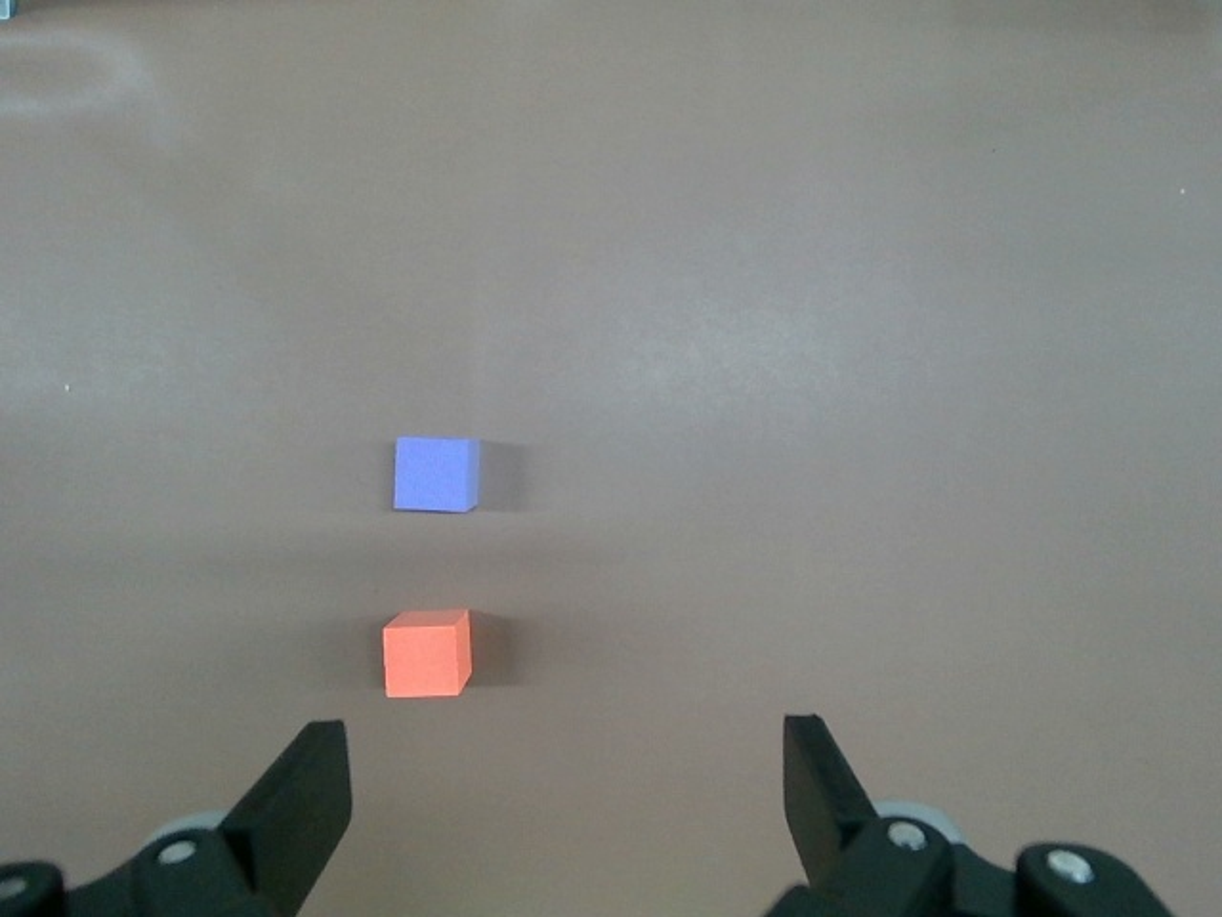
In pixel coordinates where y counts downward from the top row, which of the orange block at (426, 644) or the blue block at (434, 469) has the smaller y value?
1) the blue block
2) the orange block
1
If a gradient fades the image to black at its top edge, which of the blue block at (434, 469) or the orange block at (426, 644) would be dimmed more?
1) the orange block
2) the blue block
2
